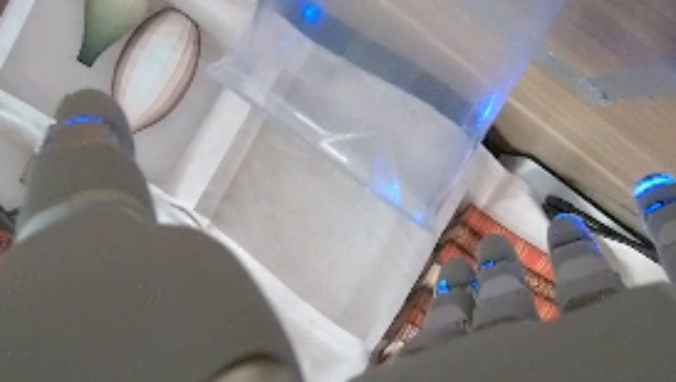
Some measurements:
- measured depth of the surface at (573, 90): 0.28 m
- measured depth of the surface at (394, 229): 0.45 m
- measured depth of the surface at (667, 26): 0.18 m
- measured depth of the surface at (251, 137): 0.49 m
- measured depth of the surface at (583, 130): 0.32 m
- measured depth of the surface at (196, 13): 0.47 m
